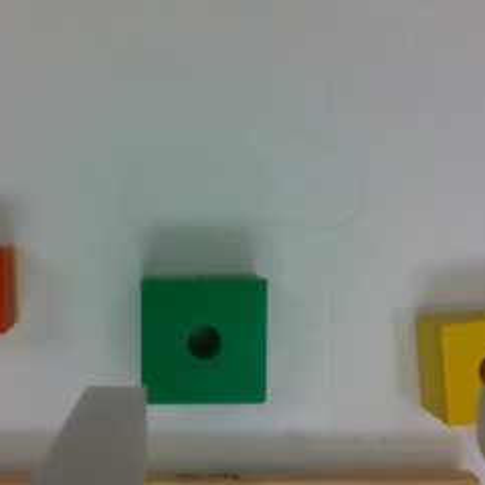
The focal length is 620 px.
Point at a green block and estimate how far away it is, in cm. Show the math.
Position in the image: (203, 324)
Edge pixels: (204, 277), (204, 403)
Apparent span = 403 − 277 = 126 px
Actual span ≈ 5.4 cm
Depth = focal length × actual span / apparent span = 620 × 5.4 / 126 = 26.6 cm
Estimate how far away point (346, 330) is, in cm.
30.1
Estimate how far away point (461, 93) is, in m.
0.301
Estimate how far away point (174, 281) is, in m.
0.269
